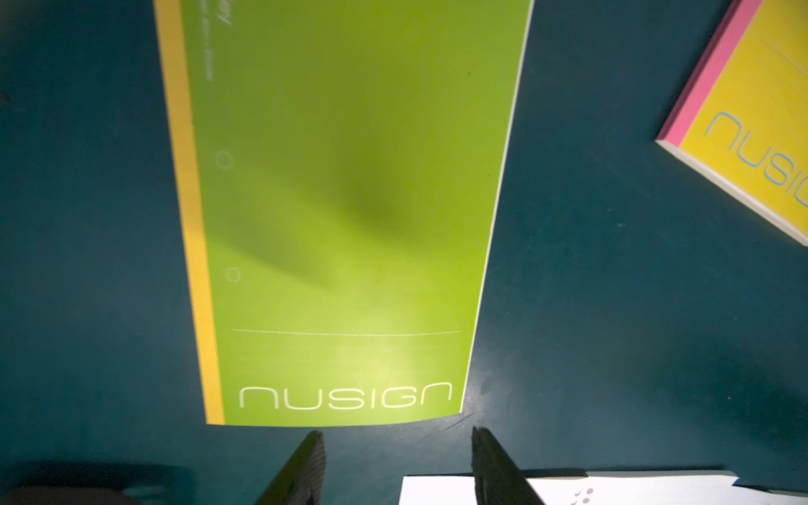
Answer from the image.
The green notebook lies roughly 9.9 cm from the fingertips.
